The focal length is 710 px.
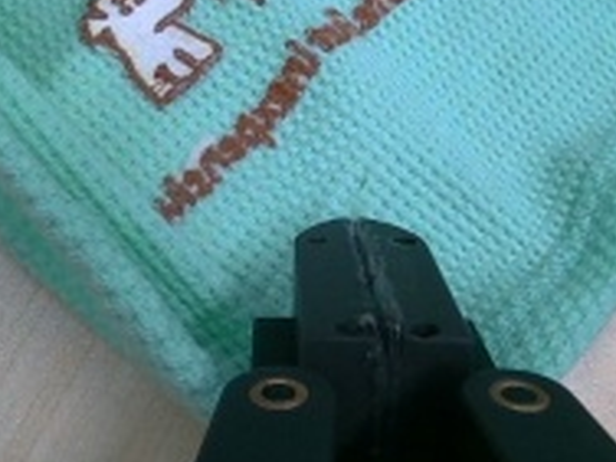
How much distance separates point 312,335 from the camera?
7.2 cm

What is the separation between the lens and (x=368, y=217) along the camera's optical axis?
0.104 m

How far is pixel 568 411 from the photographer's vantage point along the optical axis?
6.4cm

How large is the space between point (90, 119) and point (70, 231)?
19 millimetres

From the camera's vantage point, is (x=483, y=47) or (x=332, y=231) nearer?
(x=332, y=231)

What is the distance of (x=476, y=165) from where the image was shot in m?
0.118

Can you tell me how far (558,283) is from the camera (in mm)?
108

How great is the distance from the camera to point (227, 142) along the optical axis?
4.08 inches

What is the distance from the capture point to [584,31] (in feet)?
0.451

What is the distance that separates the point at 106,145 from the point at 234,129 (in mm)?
18

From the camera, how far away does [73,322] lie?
4.13 inches

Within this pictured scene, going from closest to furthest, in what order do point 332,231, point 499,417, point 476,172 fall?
point 499,417 → point 332,231 → point 476,172

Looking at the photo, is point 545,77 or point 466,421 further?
point 545,77

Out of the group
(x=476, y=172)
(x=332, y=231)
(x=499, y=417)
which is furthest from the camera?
(x=476, y=172)

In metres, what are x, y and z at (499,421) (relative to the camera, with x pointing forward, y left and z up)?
(0.063, -0.017, -0.017)

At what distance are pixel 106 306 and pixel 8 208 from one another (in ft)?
0.072

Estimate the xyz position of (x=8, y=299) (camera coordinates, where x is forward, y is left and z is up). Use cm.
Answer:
(10.6, 4.5, -1.0)

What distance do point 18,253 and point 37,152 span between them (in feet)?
0.055

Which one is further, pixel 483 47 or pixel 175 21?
pixel 483 47

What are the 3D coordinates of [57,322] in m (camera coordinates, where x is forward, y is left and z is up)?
(0.106, 0.038, -0.014)

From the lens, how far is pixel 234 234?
0.327ft

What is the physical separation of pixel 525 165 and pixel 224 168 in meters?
0.056

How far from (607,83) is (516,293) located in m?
0.054
